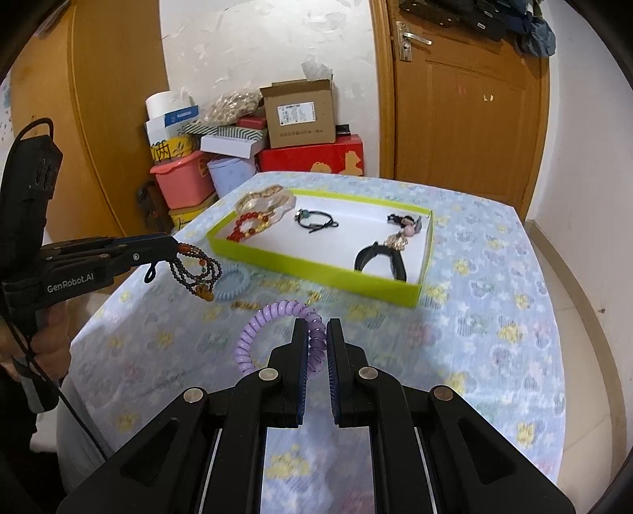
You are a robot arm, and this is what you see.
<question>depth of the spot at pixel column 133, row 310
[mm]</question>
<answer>About 259 millimeters.</answer>
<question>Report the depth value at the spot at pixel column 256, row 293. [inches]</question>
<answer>About 10.5 inches.</answer>
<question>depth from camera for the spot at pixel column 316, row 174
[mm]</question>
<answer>About 517 millimeters.</answer>
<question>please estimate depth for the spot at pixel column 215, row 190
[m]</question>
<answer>About 0.979 meters.</answer>
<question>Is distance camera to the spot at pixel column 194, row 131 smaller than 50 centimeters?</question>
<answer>No.</answer>
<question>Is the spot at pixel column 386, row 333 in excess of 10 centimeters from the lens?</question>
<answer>Yes.</answer>
